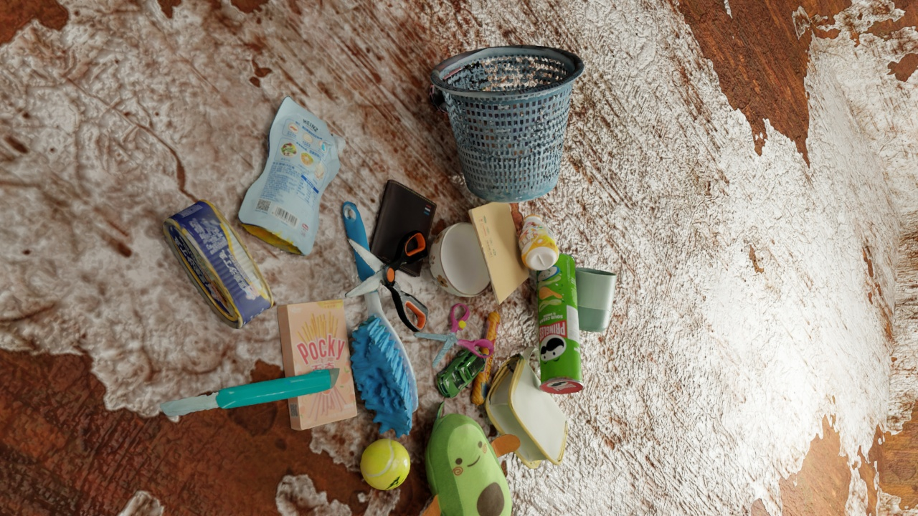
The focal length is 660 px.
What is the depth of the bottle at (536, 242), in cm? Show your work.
Edges: (537, 214), (537, 270)
Actual size across the view ≈ 9.6 cm
Apparent size = 270 - 214 = 56 px
Distance from the camera = focal length × actual size / apparent size = 660 × 9.6 / 56 = 113.1 cm
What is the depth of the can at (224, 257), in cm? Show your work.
Edges: (180, 210), (253, 318)
Actual size across the view ≈ 14.9 cm
Apparent size = √((253 - 180)² + (318 - 210)²) = 130 px
Distance from the camera = focal length × actual size / apparent size = 660 × 14.9 / 130 = 75.6 cm
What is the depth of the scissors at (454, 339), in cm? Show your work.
Edges: (417, 338), (466, 304)
Actual size across the view ≈ 8.9 cm
Apparent size = √((466 - 417)² + (338 - 304)²) = 60 px
Distance from the camera = focal length × actual size / apparent size = 660 × 8.9 / 60 = 97.9 cm
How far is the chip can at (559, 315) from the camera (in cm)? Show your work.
Edges: (558, 255), (567, 394)
Actual size across the view ≈ 23.5 cm
Apparent size = √((567 - 558)² + (394 - 255)²) = 139 px
Distance from the camera = focal length × actual size / apparent size = 660 × 23.5 / 139 = 111.6 cm
